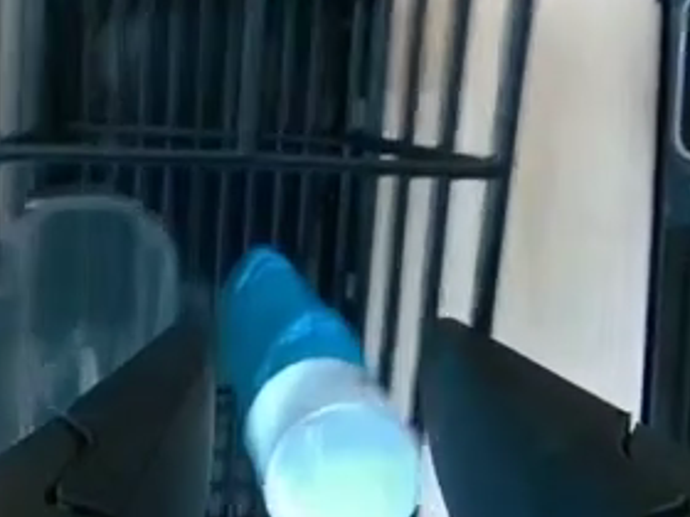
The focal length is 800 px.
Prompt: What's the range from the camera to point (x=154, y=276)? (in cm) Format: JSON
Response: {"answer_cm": 11.7}

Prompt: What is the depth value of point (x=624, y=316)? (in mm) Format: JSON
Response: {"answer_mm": 237}

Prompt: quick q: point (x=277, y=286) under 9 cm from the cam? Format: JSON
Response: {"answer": false}

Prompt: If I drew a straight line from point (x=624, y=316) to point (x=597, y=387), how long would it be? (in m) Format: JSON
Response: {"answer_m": 0.022}

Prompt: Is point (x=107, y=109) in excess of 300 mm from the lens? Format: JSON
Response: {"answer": false}

